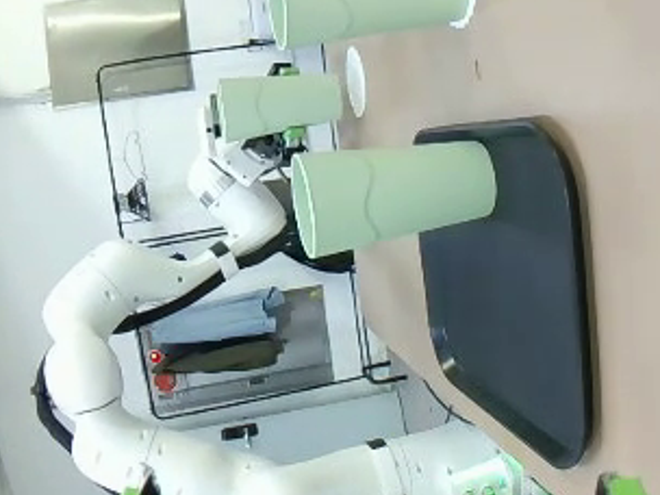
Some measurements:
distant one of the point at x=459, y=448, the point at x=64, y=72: The point at x=64, y=72
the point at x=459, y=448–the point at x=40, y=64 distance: 373 centimeters
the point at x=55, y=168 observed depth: 415 centimeters
